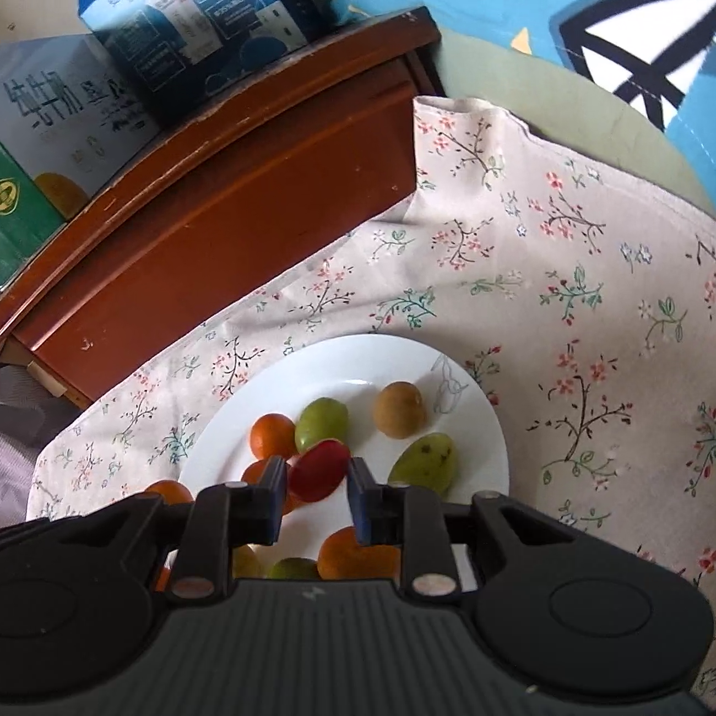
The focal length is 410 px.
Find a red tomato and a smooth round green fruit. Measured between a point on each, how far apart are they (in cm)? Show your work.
Red tomato: pixel (319, 471), depth ≈ 14.1 cm
Smooth round green fruit: pixel (323, 418), depth ≈ 22.2 cm
Difference across the image ≈ 0.9 cm
Depth difference = 22.2 − 14.1 = 8.1 cm
Total distance = √(difference across the image² + depth difference²) = √(0.9² + 8.1²) = 8.1 cm
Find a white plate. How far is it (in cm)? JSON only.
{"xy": [350, 369], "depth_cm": 25.8}
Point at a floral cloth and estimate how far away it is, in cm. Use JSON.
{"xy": [601, 312], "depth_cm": 19.1}
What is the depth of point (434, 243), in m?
0.294
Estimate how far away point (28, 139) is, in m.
0.238
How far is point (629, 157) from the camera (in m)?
0.125
